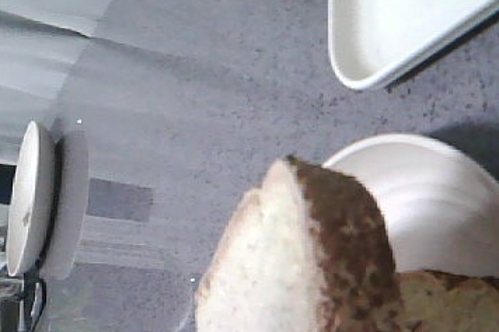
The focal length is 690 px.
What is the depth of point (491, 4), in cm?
21.8
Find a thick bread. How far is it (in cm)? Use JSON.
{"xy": [297, 293], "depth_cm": 13.3}
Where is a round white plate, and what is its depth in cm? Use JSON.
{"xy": [37, 146], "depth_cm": 92.8}
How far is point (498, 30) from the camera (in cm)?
22.5
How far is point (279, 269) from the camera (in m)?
0.150
